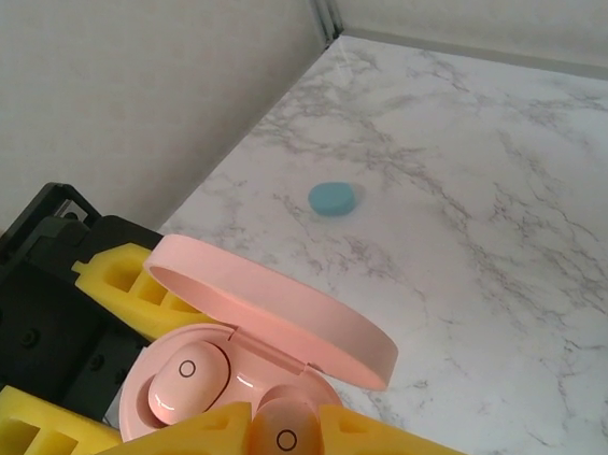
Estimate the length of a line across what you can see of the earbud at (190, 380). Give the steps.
Physical span ≈ 2.2 cm
Edges: (159, 419), (218, 348)
Span in pixels = √((218 − 159)² + (419 − 348)²) = 92 px
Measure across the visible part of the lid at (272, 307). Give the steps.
Physical span ≈ 5.5 cm
Edges: (155, 250), (393, 367)
Span in pixels = √((393 − 155)² + (367 − 250)²) = 265 px
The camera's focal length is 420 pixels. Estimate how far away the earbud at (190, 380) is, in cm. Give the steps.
Distance = focal length × physical span / span in pixels = 420 × 2.2 / 92 = 10.0 cm
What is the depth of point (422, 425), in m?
0.395
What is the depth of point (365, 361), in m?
0.076
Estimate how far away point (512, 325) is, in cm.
40.8
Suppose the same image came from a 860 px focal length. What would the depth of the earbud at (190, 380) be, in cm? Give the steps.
Distance = focal length × physical span / span in pixels = 860 × 2.2 / 92 = 20.6 cm
